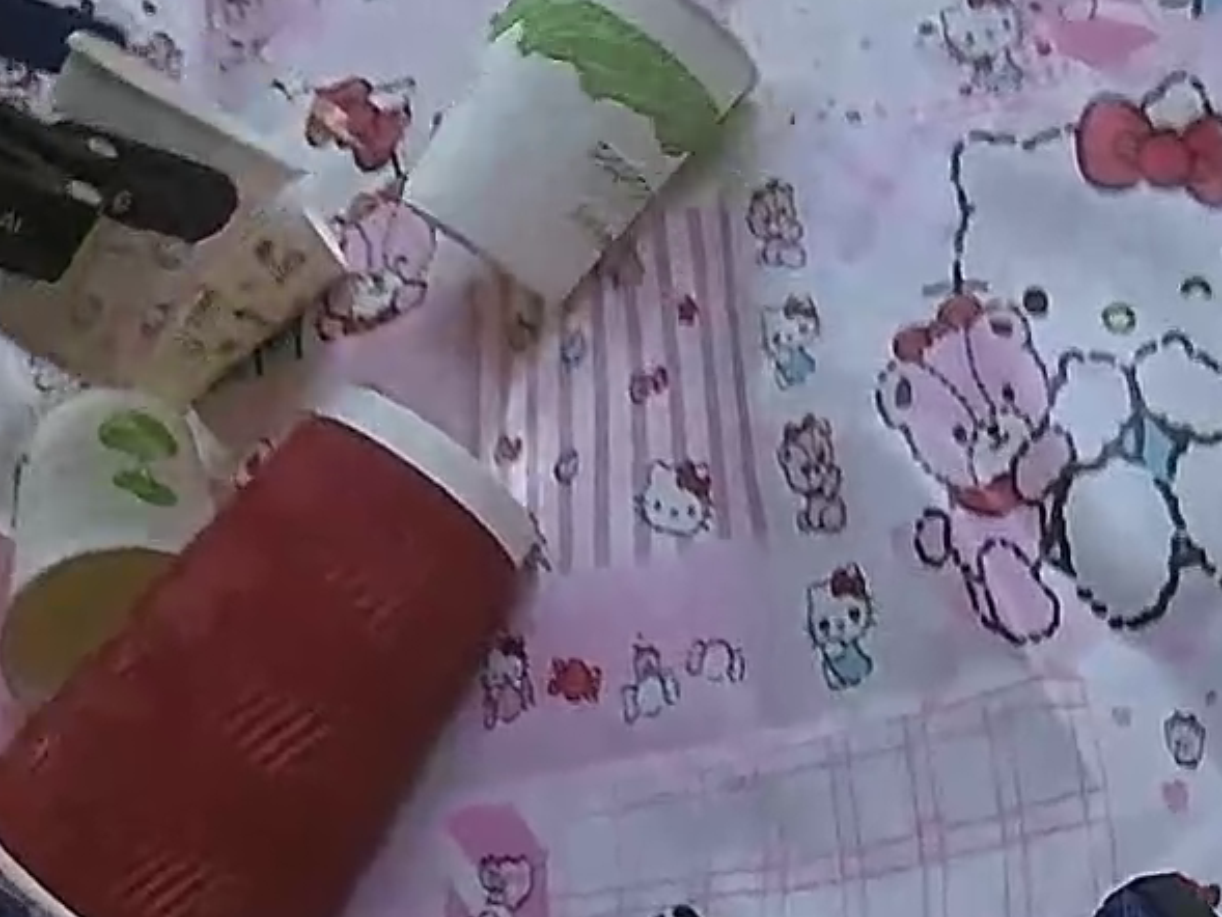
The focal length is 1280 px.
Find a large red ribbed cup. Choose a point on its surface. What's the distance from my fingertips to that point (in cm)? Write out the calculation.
Where the fingertips would meet: at (569, 876), depth ≈ 12.9 cm
Large red ribbed cup: at (202, 797), depth ≈ 24.8 cm
Ahead = object depth − fingertip depth = 24.8 − 12.9 = 11.9 cm
Right of the fingertips ≈ -7.3 cm
Down from the fingertips ≈ 1.9 cm
Total distance = √(ahead² + right² + down²) = √(11.9² + (-7.3)² + 1.9²) = 14.1 cm
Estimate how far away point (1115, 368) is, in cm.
25.2
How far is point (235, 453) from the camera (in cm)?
38.7
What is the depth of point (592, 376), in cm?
33.2
